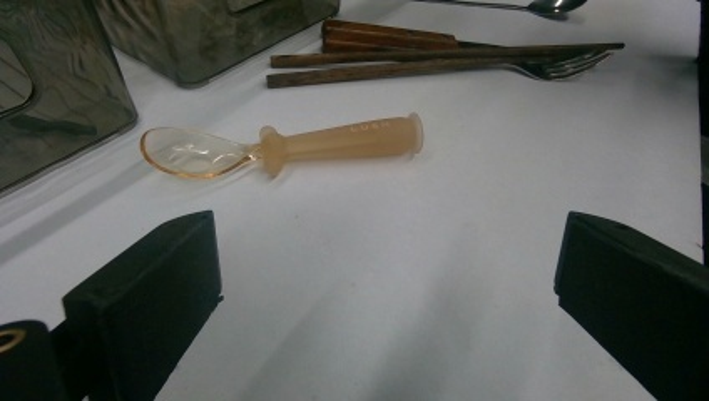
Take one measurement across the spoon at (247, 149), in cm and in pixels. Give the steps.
Actual span: about 13.8 cm
Edges: (144, 155), (422, 141)
Span in the image = sqrt((422 - 144)^2 + (155 - 141)^2) = 278 px
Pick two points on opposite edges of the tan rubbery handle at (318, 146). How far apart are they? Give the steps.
Actual span: about 8.2 cm
Edges: (261, 152), (421, 138)
Span in the image = sqrt((421 - 261)^2 + (152 - 138)^2) = 161 px
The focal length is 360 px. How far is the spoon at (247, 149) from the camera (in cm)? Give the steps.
Depth = focal length * actual span / span in the image = 360 * 13.8 / 278 = 17.9 cm
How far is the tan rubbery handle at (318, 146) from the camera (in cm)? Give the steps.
Depth = focal length * actual span / span in the image = 360 * 8.2 / 161 = 18.3 cm
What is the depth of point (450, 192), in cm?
18.2
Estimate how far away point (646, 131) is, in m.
0.24
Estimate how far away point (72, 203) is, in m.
0.15
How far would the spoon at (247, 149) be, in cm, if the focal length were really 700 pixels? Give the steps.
Depth = focal length * actual span / span in the image = 700 * 13.8 / 278 = 34.7 cm
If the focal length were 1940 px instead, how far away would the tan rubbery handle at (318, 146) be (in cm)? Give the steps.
Depth = focal length * actual span / span in the image = 1940 * 8.2 / 161 = 98.8 cm
